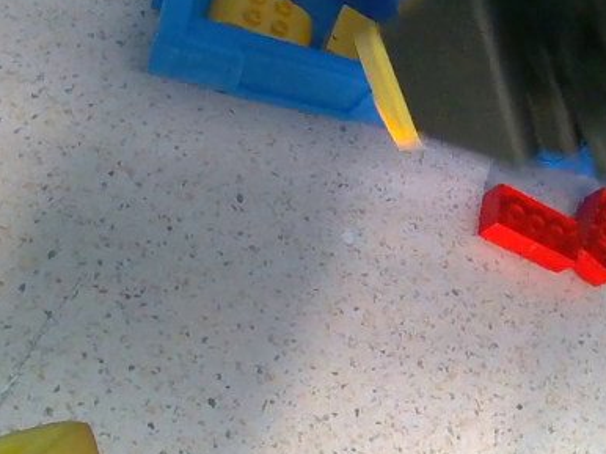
Depth to the point at column 490, row 376, please. Report lengths in cm. A rough figure will do. Just the number. 34
From where the camera stands, is the point at column 589, row 5 or the point at column 503, row 451 closer? point at column 589, row 5
Which would the camera see as farther away: the point at column 346, row 79 or the point at column 558, row 8? point at column 346, row 79
Tell me the distance from the viewpoint to the point at column 297, row 351. Report lengths in cm. A rough figure will do. Just the number. 30
Is the camera more than 12 cm away from the point at column 68, row 289? Yes.
So how far is the point at column 589, row 5 from the point at column 558, row 8, in cm? A rough figure will do. Just the number. 1
